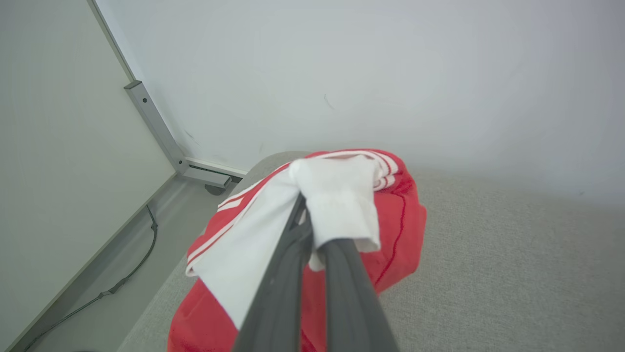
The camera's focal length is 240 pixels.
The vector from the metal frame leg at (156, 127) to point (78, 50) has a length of 0.232 m.
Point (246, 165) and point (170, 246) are 0.312 m apart.
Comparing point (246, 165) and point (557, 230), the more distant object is point (246, 165).
